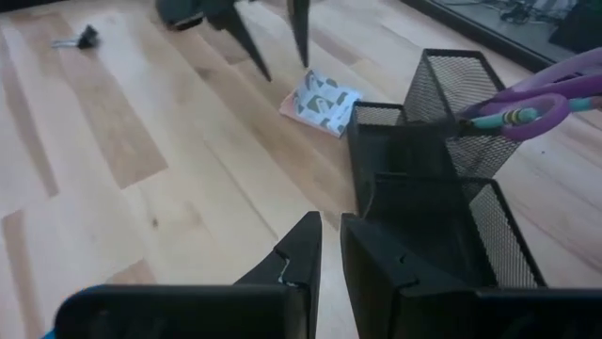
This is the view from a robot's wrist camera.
**Guess how far the point at x=181, y=62 is from the lens. I need it in centimetres. Round it. Reply in plain English.**
The range from the camera to the point at x=181, y=62 is 40 centimetres.

**Is it more than 10 centimetres from the camera to the organizer @ x=423, y=160?**
yes

**Determine the distance from the point at x=334, y=54 to the organizer @ x=423, y=160. I need it in centimetres. Round it. Reply in plain English.**
The Euclidean distance from the point at x=334, y=54 to the organizer @ x=423, y=160 measures 24 centimetres.

**Tell me the distance from the viewpoint to the point at x=444, y=72. I need it in centimetres. Round it. Reply in plain English.**
The camera sees the point at x=444, y=72 at a depth of 27 centimetres.

**Need to know the nearer one: the point at x=334, y=54 or the point at x=105, y=149. Reply in plain English.**
In the comparison between the point at x=334, y=54 and the point at x=105, y=149, the closer to the camera is the point at x=105, y=149.

**Find the distance between the point at x=232, y=140 and the point at x=105, y=149. I need it in centimetres. Round it. Reply in plain English.**
The actual distance between the point at x=232, y=140 and the point at x=105, y=149 is close to 13 centimetres.

**For the log: distance between the point at x=444, y=72 and the point at x=578, y=25 in centimetres? Round it. Reply in plain English.**
distance from the point at x=444, y=72 to the point at x=578, y=25 is roughly 302 centimetres

